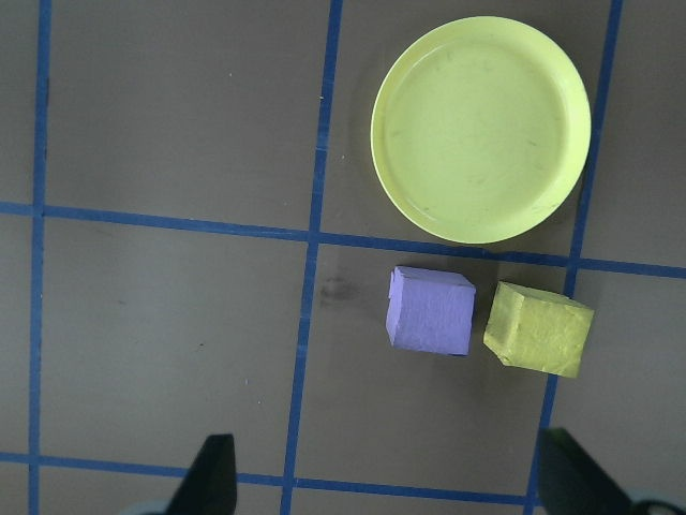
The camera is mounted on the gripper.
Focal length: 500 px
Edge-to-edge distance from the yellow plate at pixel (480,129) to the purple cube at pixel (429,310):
1.1 inches
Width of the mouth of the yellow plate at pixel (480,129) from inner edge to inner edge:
6.9 inches
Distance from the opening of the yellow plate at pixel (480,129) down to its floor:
0.6 inches
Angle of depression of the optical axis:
81 degrees
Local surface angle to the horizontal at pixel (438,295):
1 degree
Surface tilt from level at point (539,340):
1 degree
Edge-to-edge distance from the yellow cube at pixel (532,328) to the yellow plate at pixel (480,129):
1.4 inches
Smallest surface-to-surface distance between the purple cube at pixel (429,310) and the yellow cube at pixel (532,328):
1.1 inches
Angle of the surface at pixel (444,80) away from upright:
88 degrees
